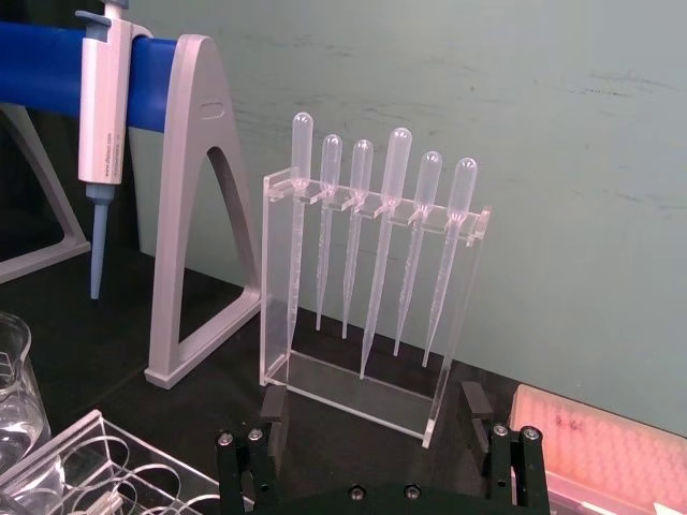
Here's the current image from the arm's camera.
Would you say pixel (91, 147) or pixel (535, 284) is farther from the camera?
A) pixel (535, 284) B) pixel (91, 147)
A)
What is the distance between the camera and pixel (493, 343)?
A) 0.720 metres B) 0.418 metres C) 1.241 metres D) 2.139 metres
A)
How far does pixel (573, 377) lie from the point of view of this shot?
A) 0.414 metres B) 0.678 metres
B)
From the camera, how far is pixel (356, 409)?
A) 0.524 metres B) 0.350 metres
B)
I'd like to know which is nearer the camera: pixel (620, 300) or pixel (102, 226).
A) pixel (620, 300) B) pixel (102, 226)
B)
